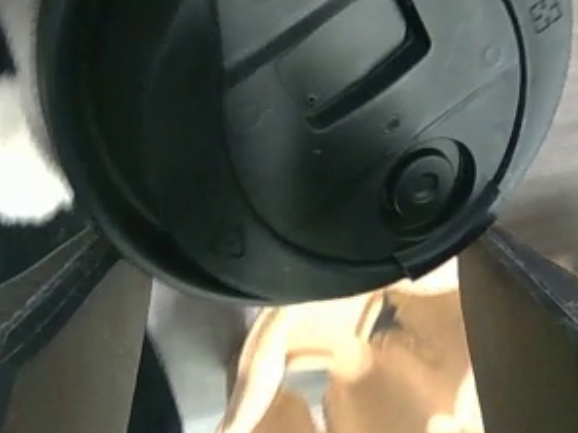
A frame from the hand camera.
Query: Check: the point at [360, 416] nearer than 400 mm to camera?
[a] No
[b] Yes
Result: [b] Yes
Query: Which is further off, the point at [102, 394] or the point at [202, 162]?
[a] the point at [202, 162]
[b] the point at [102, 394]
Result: [b] the point at [102, 394]
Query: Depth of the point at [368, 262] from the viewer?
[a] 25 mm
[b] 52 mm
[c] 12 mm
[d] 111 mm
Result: [d] 111 mm
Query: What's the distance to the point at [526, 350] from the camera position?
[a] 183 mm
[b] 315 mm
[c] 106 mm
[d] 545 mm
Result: [c] 106 mm
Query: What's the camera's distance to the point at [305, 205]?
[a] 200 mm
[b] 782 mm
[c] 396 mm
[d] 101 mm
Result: [d] 101 mm
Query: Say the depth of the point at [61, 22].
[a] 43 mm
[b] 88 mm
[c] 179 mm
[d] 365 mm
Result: [b] 88 mm
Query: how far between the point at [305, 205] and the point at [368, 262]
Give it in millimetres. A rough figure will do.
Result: 16 mm
